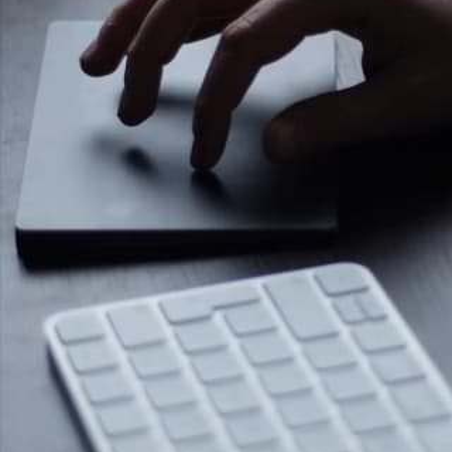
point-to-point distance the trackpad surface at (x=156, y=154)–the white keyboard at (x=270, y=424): 0.174 m
